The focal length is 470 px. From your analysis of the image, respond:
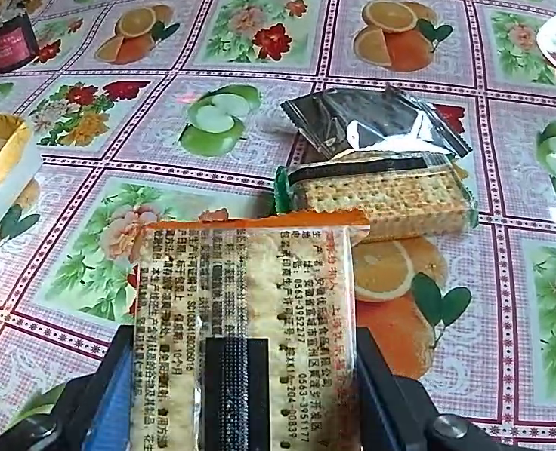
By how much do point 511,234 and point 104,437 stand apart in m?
0.228

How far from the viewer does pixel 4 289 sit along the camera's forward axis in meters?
0.220

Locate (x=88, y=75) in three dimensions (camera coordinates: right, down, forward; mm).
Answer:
(-168, -135, 377)

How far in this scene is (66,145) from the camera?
1.006 feet

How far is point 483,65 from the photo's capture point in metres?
0.321

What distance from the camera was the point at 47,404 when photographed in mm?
177

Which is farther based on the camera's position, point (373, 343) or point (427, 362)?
point (427, 362)

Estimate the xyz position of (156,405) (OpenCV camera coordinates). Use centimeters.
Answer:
(-2.6, 4.0, 9.5)

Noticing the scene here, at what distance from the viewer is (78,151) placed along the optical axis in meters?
0.299

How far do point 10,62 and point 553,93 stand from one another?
0.497m

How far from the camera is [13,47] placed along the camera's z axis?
15.30 inches

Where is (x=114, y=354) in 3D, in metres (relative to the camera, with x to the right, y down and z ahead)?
(-0.036, 0.029, 0.097)

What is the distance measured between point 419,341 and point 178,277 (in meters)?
0.128

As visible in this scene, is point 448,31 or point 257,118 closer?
point 257,118

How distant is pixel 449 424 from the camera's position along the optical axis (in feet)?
0.248

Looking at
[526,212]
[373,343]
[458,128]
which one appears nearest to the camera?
[373,343]

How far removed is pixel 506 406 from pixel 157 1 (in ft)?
1.483

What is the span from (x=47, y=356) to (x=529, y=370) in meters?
0.221

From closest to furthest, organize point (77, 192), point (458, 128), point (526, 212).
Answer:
1. point (526, 212)
2. point (77, 192)
3. point (458, 128)

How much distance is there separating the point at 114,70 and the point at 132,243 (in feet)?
0.695

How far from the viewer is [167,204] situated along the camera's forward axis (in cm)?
25.9

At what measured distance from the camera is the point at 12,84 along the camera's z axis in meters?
0.380

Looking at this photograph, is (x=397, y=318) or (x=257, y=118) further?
(x=257, y=118)
